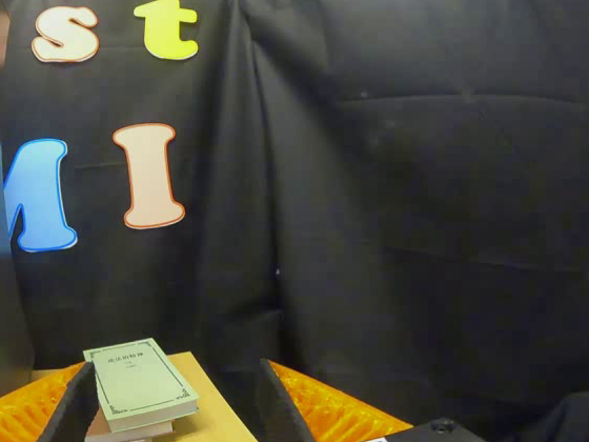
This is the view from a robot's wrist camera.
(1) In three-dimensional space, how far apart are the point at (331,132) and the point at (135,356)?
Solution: 755 mm
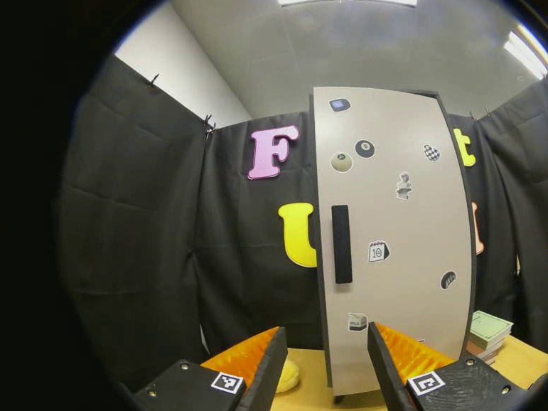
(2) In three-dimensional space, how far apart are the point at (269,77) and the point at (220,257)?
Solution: 2391 mm
